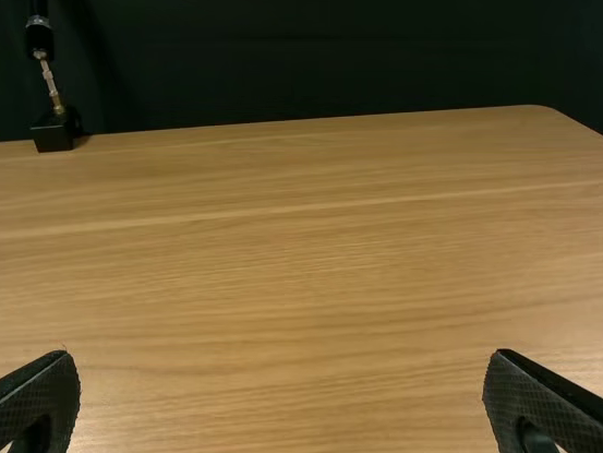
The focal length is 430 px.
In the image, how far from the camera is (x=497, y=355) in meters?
0.09

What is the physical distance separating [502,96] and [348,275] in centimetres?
52.2

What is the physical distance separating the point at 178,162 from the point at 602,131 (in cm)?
70.9

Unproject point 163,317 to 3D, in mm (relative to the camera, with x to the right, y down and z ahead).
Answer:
(-100, 66, 302)

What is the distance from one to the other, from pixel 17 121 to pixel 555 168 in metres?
0.75

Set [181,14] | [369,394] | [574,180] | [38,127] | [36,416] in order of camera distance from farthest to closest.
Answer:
[181,14]
[38,127]
[574,180]
[369,394]
[36,416]

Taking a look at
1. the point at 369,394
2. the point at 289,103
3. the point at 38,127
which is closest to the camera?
the point at 369,394

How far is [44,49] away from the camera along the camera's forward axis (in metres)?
0.51

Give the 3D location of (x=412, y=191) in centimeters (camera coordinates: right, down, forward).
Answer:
(11.4, -3.6, 44.2)

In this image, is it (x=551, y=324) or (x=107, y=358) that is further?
(x=551, y=324)

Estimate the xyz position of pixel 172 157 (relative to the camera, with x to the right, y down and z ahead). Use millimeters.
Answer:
(-158, -84, 510)

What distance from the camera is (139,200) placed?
16.97 inches

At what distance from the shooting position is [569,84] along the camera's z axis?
0.69 m

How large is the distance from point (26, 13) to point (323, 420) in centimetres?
64.4

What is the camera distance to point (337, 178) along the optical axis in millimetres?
466

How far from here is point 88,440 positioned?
0.747 feet

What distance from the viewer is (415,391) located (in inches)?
10.08

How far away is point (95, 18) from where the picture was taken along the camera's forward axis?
1.929ft

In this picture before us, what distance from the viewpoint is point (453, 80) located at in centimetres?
67.7

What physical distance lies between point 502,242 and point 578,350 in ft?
0.37

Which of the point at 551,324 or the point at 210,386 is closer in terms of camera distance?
the point at 210,386

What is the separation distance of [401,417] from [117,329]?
196mm

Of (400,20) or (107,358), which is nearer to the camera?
(107,358)
